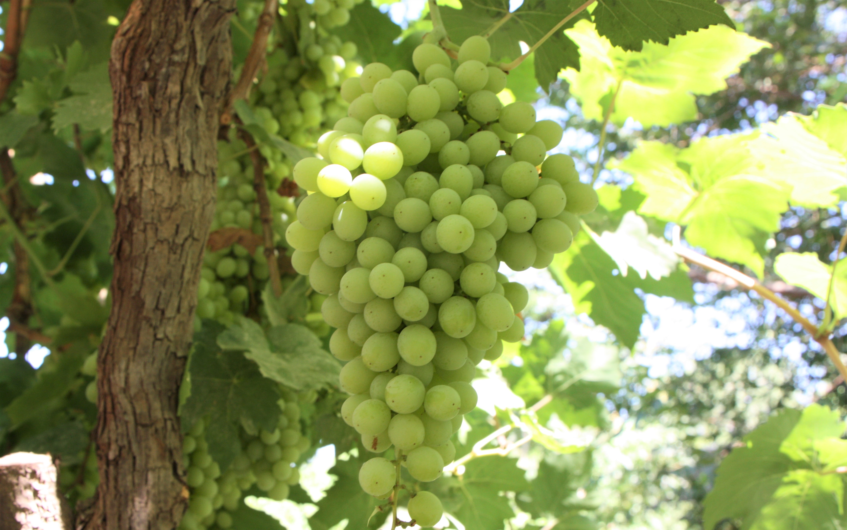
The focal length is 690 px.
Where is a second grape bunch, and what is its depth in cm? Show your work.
Position in the image: (428, 247)
Endpoints: (390, 501), (468, 40)
Apparent size = √((468 − 390)² + (501 − 40)²) = 468 px
Real size ≈ 21.0 cm
Depth = focal length × real size / apparent size = 690 × 21.0 / 468 = 31.0 cm
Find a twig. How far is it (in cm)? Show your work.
Position in the image: (264, 212)
Endpoints: (246, 131), (278, 297)
Apparent size = √((278 − 246)² + (297 − 131)²) = 169 px
Real size ≈ 12.7 cm
Depth = focal length × real size / apparent size = 690 × 12.7 / 169 = 51.9 cm
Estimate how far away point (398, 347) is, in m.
0.297
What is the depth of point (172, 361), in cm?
41.6
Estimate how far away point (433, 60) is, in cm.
34.8
